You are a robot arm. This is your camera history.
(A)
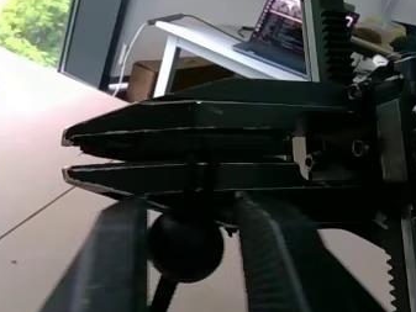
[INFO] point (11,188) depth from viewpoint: 38.4 cm
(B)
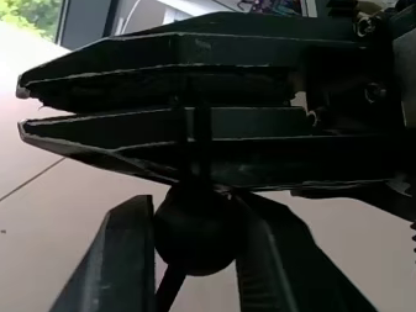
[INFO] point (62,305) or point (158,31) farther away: Point (158,31)
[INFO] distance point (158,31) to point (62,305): 5.5 cm
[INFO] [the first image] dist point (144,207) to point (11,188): 31.7 cm
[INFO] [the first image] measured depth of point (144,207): 10.3 cm
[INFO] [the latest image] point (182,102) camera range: 9.7 cm
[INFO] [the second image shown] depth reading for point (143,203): 9.0 cm
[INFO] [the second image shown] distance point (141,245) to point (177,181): 2.2 cm
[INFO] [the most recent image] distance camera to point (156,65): 9.3 cm
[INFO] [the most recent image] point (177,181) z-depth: 9.8 cm
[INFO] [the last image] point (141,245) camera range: 7.8 cm
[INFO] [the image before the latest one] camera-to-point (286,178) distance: 13.3 cm
